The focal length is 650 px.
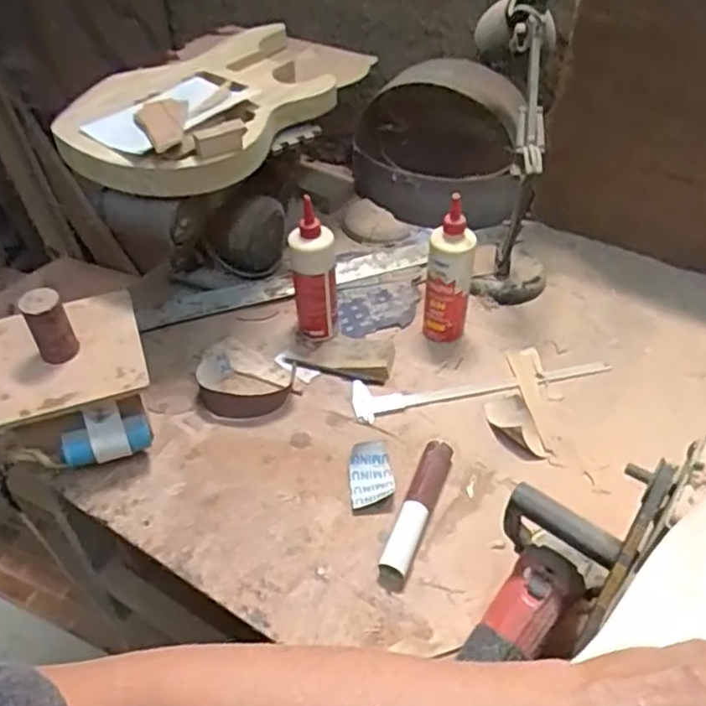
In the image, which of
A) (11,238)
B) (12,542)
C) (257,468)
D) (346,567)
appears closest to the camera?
(346,567)

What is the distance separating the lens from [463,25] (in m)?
1.215

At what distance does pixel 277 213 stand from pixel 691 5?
0.650 metres

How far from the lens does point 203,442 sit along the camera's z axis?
0.890 metres

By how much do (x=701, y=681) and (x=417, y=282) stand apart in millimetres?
837

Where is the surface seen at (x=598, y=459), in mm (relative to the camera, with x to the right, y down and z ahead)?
(324, 142, 879)

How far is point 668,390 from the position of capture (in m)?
0.953

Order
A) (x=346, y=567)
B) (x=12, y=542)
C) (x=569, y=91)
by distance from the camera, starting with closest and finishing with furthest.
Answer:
(x=346, y=567) → (x=569, y=91) → (x=12, y=542)

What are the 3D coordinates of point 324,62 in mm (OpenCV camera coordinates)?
(-51, -509, 1143)

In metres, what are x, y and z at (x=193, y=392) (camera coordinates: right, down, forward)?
(-0.234, 0.058, 0.947)

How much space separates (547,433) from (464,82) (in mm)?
729

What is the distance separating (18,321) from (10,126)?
0.922m

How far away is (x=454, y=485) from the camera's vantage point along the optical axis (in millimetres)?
854

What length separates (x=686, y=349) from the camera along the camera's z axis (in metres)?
1.017

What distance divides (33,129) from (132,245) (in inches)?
14.15

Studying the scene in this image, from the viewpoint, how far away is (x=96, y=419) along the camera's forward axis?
2.653 feet

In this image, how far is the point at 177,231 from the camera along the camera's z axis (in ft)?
2.799

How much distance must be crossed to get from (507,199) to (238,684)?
104.4cm

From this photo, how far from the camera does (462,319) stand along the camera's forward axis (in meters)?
1.019

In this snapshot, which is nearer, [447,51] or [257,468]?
[257,468]

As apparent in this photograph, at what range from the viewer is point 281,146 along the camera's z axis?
0.943 meters

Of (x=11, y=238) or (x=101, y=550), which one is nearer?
(x=101, y=550)
